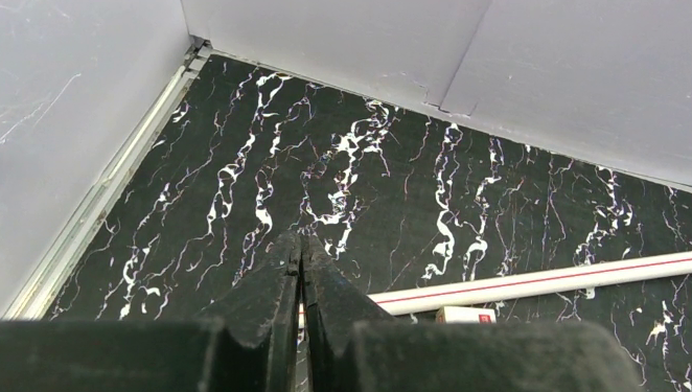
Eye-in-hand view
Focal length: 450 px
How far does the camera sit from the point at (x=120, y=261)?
49.1 centimetres

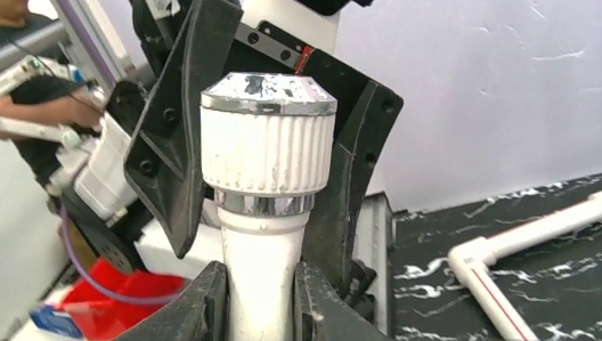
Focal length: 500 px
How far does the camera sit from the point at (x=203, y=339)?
9.9 centimetres

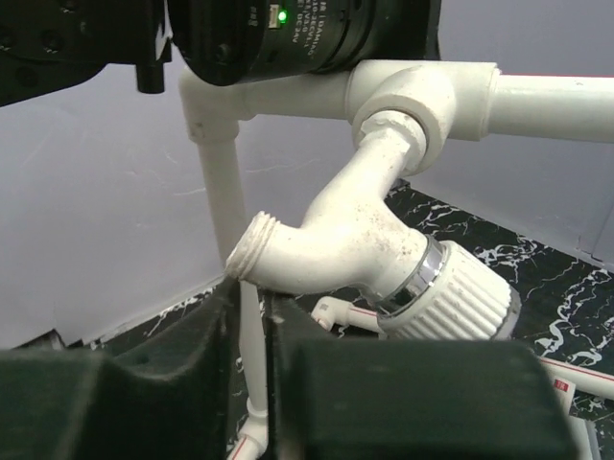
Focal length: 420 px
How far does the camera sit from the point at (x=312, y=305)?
62.2 centimetres

